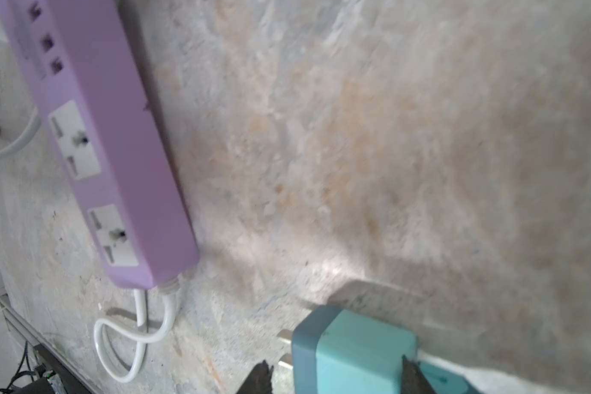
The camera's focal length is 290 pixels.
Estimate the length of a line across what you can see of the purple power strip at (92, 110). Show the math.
Real size: about 5.5 cm
Edges: (47, 129), (143, 90)
Apparent size = sqrt((143 - 47)^2 + (129 - 90)^2) = 104 px
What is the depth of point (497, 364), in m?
0.102
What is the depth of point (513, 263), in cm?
9.3
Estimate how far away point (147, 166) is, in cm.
15.9
